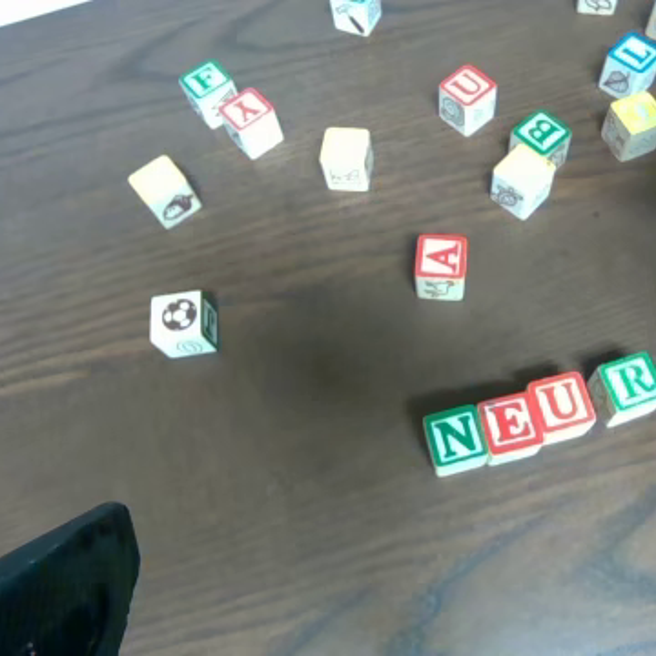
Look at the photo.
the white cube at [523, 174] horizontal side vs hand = Right
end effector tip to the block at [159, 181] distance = 0.364 m
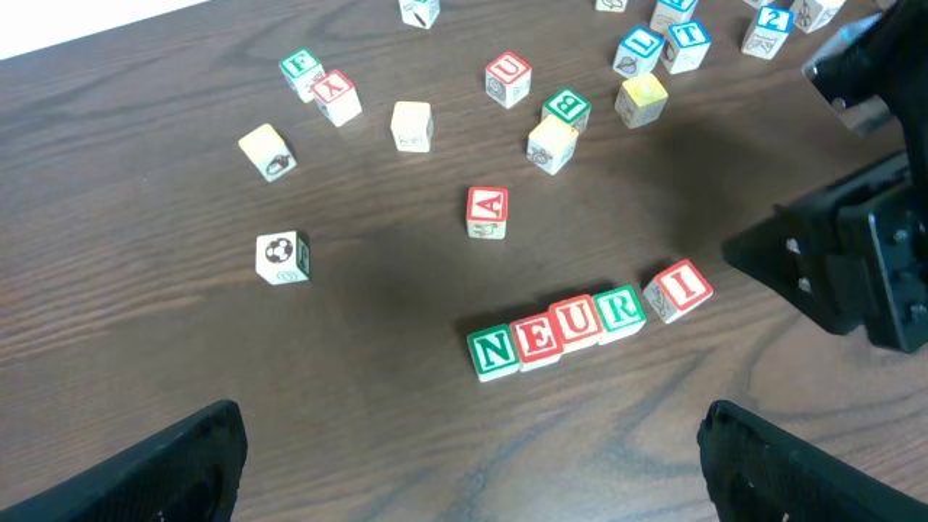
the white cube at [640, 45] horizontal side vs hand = Right
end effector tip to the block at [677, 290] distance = 0.272 m
